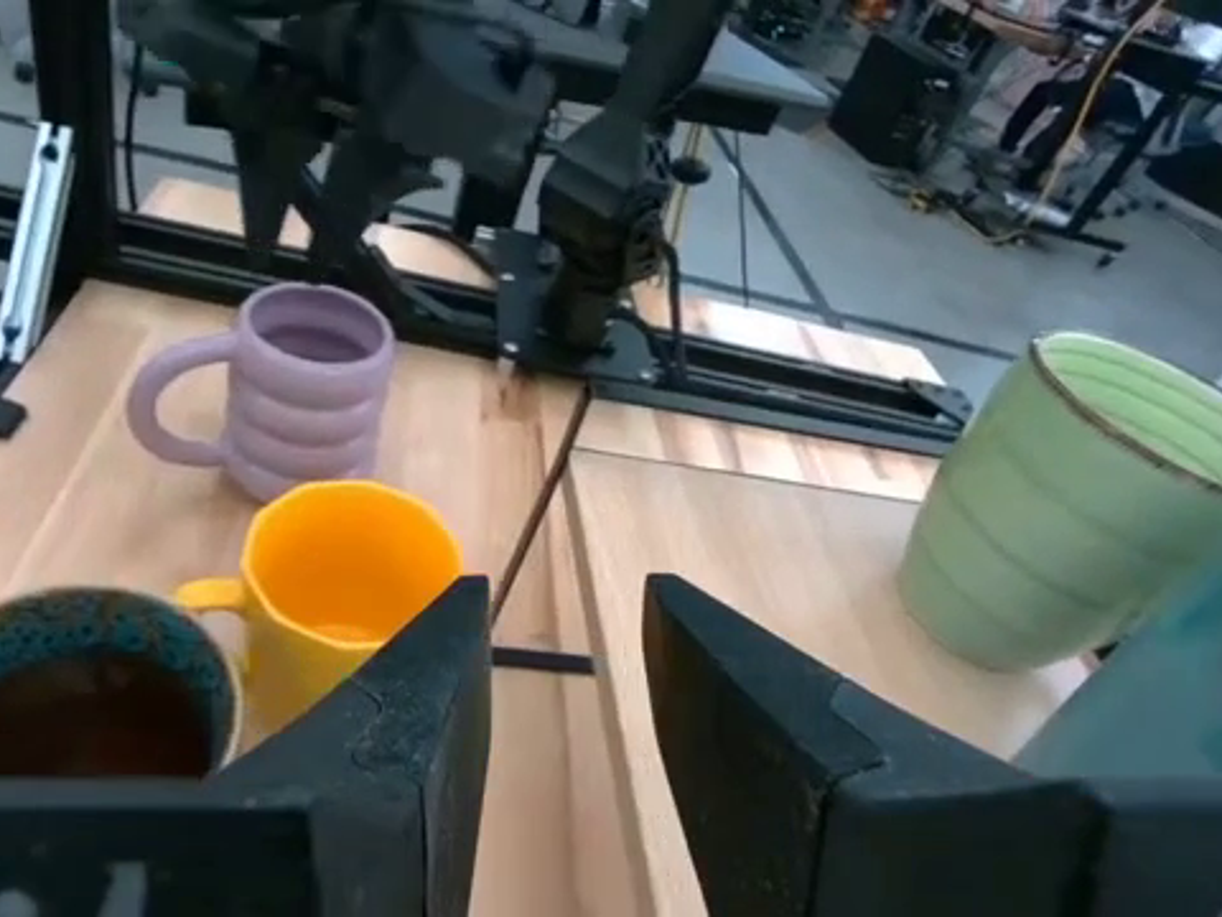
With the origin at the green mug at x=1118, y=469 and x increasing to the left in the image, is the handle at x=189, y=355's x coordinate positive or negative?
positive
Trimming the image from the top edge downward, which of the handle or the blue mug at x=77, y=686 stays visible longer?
the blue mug
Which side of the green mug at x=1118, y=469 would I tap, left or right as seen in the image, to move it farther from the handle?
left
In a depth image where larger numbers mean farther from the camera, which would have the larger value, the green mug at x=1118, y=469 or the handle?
the handle
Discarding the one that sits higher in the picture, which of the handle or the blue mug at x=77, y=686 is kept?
the blue mug
